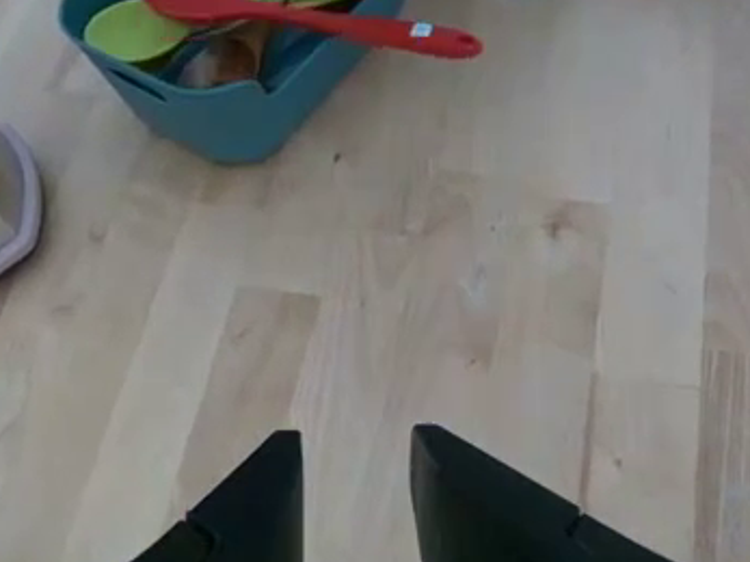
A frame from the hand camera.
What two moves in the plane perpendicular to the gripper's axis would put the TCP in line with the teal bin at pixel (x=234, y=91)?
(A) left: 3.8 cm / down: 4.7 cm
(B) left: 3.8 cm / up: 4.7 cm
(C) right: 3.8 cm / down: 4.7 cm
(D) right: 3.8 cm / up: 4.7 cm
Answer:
B
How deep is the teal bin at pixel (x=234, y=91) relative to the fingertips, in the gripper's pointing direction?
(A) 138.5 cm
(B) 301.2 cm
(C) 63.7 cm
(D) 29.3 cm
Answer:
D
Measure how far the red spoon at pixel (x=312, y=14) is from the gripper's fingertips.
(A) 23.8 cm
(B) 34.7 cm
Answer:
B
